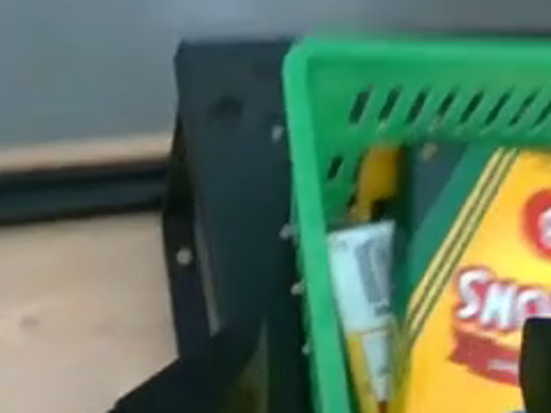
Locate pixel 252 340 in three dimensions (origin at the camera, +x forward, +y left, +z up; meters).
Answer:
(0.096, 0.003, -0.017)

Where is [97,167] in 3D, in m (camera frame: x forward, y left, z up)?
(0.301, 0.070, 0.015)

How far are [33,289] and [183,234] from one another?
0.060 metres

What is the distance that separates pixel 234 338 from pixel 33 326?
8.05 inches

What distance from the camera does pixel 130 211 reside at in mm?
305

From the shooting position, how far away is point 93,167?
301 mm

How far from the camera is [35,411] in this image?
10.63 inches

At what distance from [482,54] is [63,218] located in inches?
6.96

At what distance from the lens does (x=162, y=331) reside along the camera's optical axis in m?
0.289

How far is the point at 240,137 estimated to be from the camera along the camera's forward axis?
0.693ft

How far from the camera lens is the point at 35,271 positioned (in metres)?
0.289

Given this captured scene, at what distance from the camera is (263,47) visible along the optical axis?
226mm

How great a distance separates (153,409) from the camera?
0.246ft

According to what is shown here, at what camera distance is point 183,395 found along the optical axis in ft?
0.259

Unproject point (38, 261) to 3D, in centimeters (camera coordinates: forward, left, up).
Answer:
(29.0, 9.0, -2.1)
